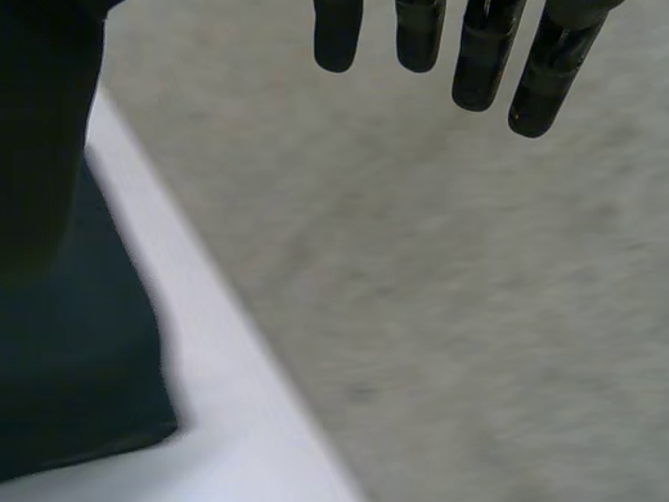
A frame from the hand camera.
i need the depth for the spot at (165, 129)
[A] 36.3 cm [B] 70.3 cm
B
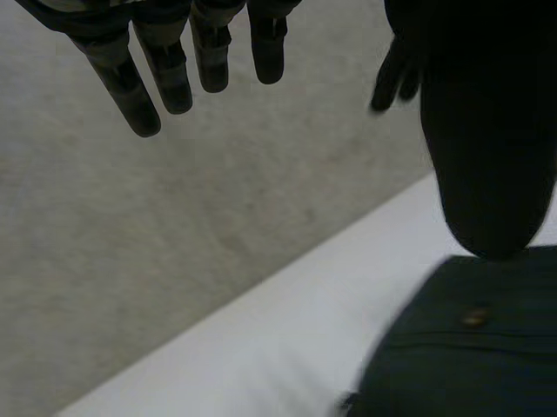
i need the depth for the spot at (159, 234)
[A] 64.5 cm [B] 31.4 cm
A
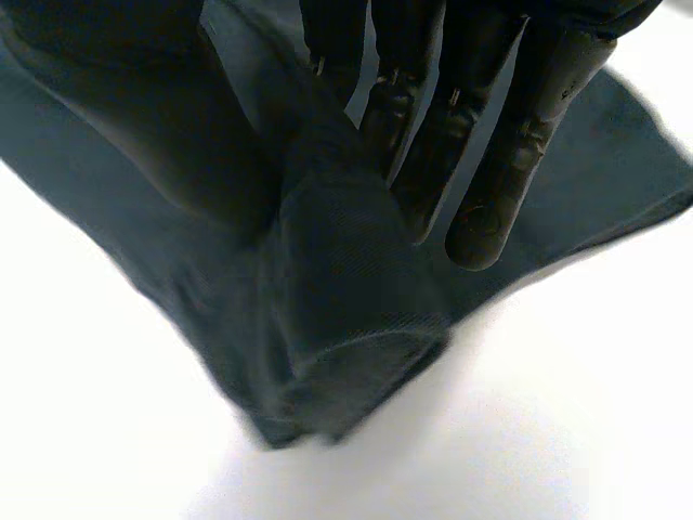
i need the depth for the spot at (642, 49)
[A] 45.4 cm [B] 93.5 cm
A
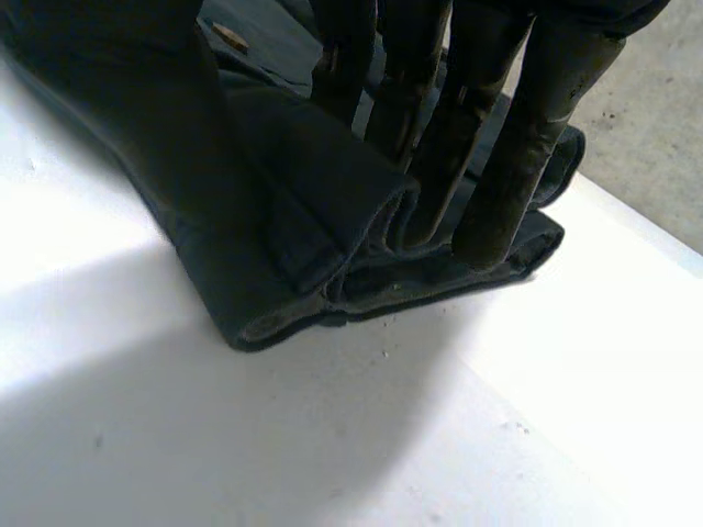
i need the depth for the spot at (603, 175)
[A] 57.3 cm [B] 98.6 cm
A
